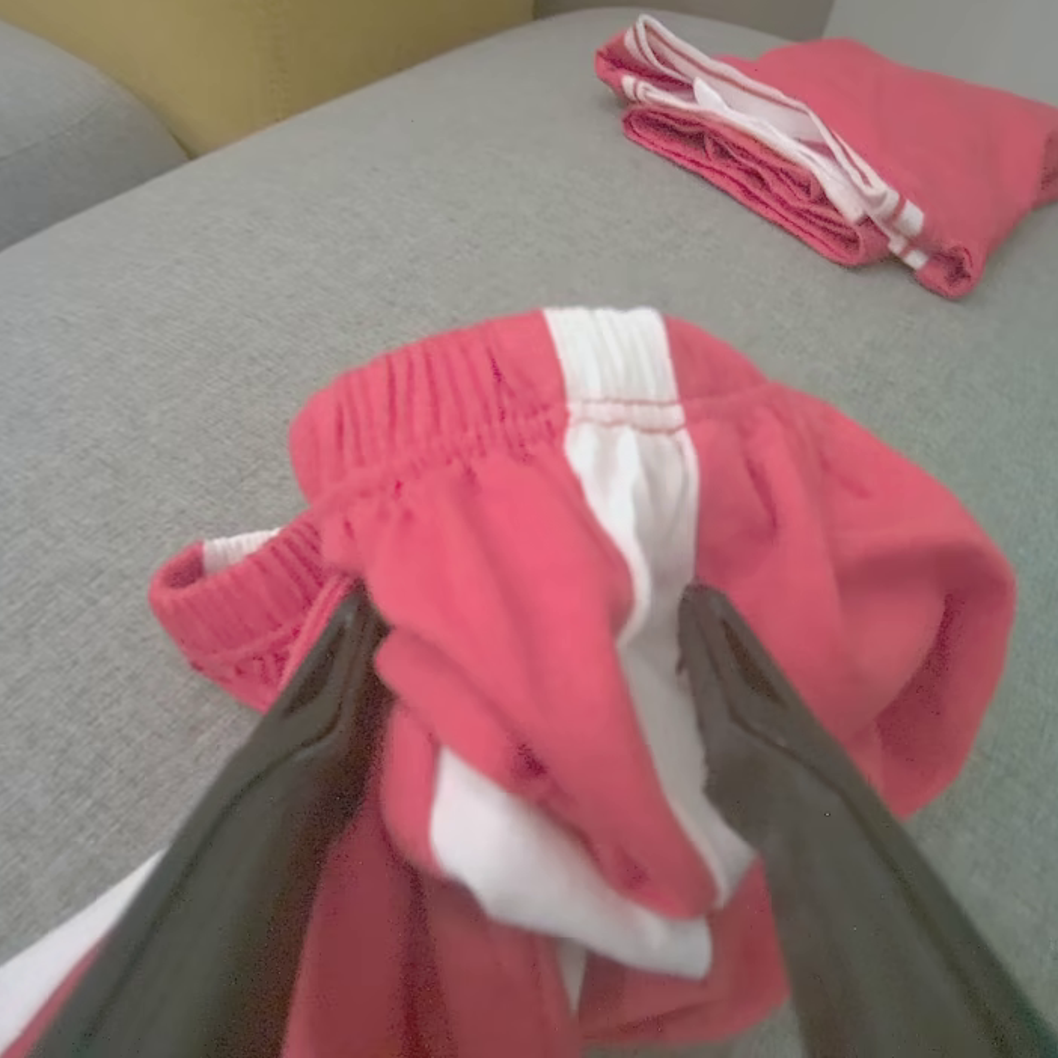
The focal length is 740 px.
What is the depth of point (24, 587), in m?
0.174
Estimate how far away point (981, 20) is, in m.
0.667
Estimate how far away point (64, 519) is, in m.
0.186
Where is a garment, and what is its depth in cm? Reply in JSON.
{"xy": [895, 159], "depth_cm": 30.0}
